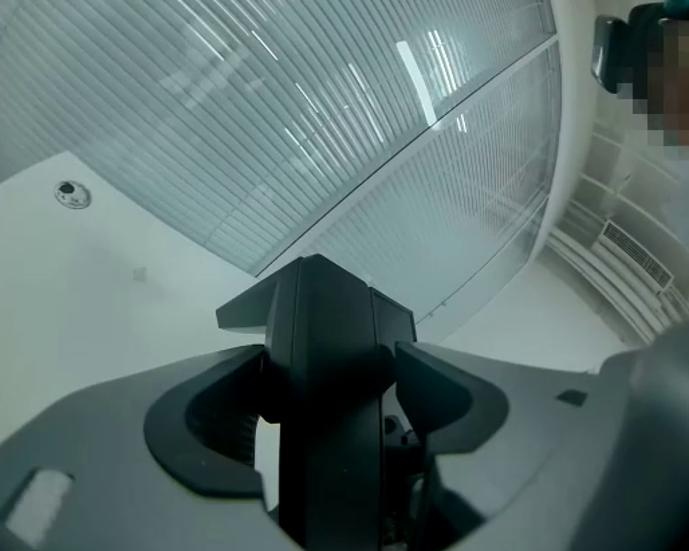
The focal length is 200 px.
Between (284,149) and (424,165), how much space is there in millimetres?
403

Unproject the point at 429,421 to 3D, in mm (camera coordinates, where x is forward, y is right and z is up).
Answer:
(87, 42, -72)

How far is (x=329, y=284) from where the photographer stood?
10.8 cm

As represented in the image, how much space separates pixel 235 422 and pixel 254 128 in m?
0.440

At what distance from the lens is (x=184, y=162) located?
284 millimetres

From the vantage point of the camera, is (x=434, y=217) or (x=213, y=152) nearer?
(x=213, y=152)

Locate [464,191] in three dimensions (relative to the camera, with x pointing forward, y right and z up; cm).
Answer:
(68.3, 46.9, 31.2)

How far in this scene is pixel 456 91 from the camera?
1.280 ft

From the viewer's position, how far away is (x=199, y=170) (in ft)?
1.017

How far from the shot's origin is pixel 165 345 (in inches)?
8.57

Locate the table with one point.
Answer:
(28,282)

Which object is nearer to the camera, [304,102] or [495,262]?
[304,102]

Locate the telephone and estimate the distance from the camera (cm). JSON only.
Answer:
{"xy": [322, 362], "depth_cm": 9.5}

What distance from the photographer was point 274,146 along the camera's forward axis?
0.349m

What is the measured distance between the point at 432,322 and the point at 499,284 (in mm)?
1082

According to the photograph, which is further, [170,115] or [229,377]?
[170,115]

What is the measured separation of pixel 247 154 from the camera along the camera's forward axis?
0.336m

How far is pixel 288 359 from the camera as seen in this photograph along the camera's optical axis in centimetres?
9.2

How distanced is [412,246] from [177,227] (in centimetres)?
74.7
